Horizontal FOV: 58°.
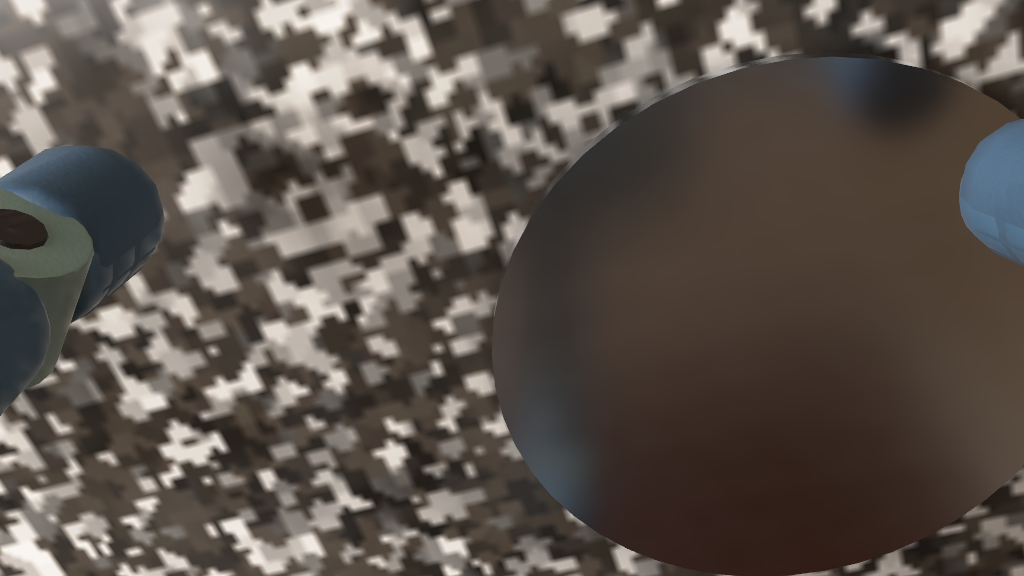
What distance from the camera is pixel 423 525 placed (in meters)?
0.18

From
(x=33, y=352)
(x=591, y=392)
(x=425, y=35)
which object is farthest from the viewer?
(x=591, y=392)

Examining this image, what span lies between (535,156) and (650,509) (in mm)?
71

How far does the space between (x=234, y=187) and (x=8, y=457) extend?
0.07 metres

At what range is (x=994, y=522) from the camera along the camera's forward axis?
0.17 metres

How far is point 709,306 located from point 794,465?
0.04 metres

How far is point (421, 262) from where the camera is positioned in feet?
0.50

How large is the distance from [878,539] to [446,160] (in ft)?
0.35

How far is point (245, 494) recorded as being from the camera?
175mm

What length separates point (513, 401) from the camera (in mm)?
160

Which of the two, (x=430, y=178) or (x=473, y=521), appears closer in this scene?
(x=430, y=178)

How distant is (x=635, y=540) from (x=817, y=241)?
6.7cm

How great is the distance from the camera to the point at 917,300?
0.15m

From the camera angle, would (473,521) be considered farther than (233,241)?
Yes

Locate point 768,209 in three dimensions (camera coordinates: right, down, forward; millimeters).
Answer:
(40, -12, 143)

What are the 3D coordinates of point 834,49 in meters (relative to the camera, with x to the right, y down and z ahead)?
(0.047, -0.035, 0.134)

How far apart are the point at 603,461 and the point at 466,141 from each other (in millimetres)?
64

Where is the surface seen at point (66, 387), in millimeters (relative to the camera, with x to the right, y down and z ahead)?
(-80, 18, 165)

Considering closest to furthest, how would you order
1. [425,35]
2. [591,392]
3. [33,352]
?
1. [33,352]
2. [425,35]
3. [591,392]

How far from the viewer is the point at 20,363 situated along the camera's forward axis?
3.48 inches

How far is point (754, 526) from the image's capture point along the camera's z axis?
0.17m

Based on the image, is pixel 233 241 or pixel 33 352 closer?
pixel 33 352

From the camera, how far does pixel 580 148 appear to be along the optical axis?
0.466 feet
